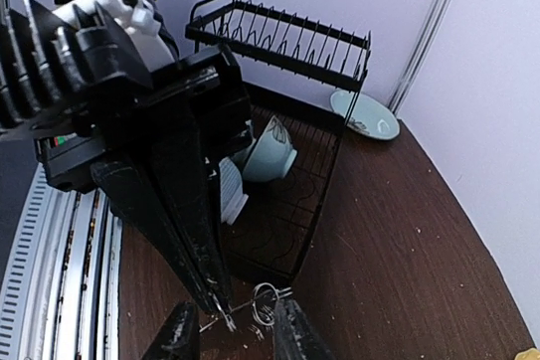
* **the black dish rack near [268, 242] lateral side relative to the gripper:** right
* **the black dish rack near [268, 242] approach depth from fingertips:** 31.0 cm
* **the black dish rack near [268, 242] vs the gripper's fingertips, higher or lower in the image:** higher
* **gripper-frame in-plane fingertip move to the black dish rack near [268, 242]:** right: 5.2 cm, down: 24.3 cm
